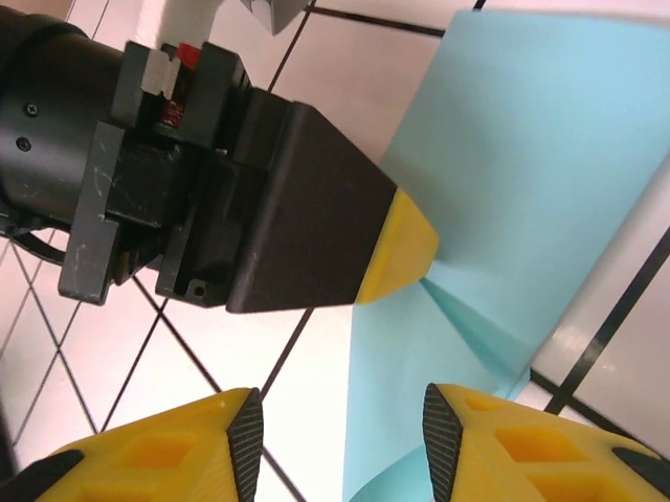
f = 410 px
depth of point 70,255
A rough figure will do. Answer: 91 millimetres
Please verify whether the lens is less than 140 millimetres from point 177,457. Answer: Yes
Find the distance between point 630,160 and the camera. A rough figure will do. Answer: 127 millimetres
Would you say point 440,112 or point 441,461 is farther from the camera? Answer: Point 440,112
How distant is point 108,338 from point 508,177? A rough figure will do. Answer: 278 millimetres
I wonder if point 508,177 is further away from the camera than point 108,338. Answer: No
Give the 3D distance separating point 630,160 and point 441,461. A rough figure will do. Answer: 109 millimetres
